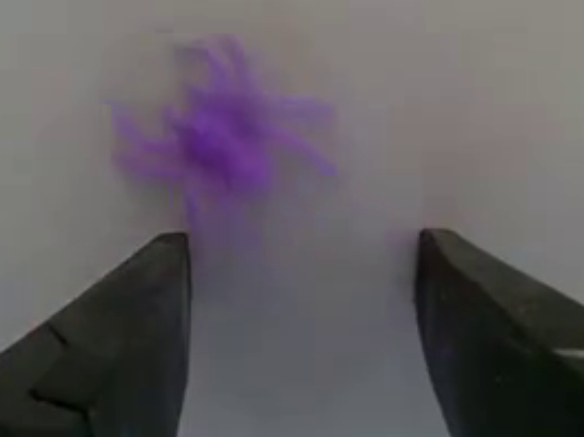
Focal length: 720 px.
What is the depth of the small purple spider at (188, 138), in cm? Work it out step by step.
Actual span ≈ 2.7 cm
Opposite edges: (123, 166), (287, 97)
Apparent span = √((287 - 123)² + (166 - 97)²) = 178 px
Depth = focal length × actual span / apparent span = 720 × 2.7 / 178 = 10.9 cm
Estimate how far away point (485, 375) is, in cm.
8.6
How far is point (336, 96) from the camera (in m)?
0.106
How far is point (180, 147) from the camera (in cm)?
10.8
